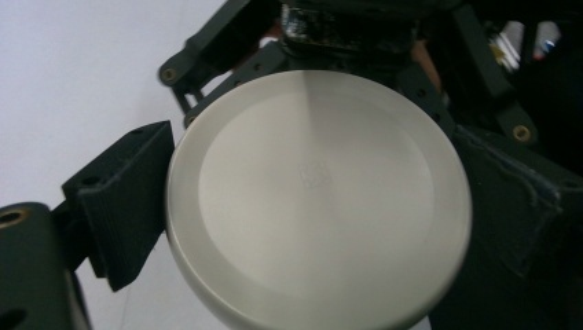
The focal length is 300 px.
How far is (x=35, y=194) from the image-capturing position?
0.25m

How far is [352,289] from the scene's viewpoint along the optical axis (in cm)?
6.7

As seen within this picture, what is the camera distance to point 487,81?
0.10 meters

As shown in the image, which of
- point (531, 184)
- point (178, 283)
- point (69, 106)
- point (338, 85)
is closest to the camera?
point (531, 184)

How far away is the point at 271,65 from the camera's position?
11.9cm

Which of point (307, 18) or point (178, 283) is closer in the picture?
point (307, 18)

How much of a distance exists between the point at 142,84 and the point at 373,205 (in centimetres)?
30.5

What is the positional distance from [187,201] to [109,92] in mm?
290

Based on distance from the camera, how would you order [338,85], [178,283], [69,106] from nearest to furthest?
[338,85], [178,283], [69,106]

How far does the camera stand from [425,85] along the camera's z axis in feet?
0.38

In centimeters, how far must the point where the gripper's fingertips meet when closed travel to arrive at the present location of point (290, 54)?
4.0

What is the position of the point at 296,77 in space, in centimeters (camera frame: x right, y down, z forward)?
(0.1, -2.7, 9.1)

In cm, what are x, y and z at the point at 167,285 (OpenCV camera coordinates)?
(-8.7, 8.4, 20.8)

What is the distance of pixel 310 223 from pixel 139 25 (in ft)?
1.27

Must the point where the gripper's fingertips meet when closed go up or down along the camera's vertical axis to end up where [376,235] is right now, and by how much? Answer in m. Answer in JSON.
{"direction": "down", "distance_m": 0.022}

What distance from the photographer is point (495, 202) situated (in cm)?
7.7

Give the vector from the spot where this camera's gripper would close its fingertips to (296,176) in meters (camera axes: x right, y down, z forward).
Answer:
(-0.003, 0.008, -0.028)

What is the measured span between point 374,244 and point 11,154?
0.34 metres

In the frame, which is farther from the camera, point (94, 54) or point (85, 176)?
point (94, 54)

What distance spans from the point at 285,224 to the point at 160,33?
358mm

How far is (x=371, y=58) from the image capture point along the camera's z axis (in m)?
0.11

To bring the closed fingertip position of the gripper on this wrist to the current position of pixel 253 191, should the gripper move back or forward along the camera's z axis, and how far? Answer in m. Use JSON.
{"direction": "back", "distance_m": 0.030}

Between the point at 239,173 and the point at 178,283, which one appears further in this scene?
the point at 178,283

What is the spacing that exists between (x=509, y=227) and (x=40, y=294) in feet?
0.32

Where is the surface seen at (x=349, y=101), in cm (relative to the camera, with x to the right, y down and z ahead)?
(1.7, -1.9, 8.9)

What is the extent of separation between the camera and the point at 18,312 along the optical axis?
4.3cm

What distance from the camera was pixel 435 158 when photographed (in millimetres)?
82
